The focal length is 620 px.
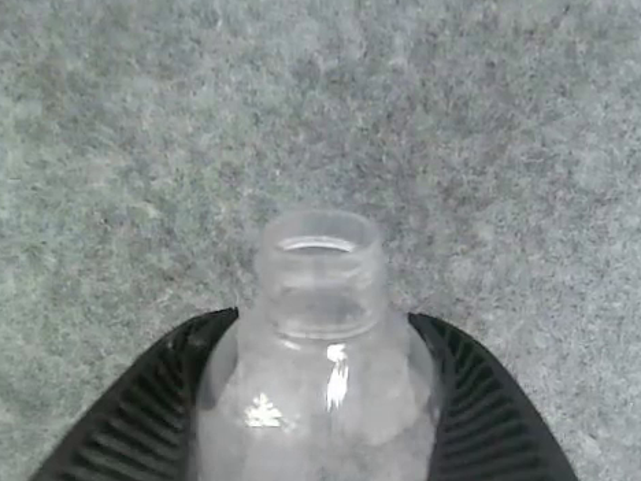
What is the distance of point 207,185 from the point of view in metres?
0.17

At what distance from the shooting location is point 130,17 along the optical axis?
0.16 m

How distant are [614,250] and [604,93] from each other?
0.05 m

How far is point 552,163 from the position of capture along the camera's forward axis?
189 millimetres

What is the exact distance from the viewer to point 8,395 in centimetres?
17.5

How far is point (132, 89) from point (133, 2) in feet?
0.07

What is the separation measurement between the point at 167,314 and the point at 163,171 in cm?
4.1

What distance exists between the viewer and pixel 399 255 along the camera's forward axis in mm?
186

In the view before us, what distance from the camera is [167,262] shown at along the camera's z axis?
175 mm

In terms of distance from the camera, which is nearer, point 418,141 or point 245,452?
point 245,452

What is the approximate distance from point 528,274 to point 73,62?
0.478 ft

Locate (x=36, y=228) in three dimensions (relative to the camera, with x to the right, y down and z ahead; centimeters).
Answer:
(-7.6, -0.3, 16.8)

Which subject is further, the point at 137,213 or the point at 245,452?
the point at 137,213

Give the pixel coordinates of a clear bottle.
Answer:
(321, 381)

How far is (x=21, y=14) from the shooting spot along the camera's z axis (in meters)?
0.16

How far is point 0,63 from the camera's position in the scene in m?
0.16

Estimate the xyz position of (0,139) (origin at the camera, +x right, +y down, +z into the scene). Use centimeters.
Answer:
(-8.3, -2.6, 16.3)
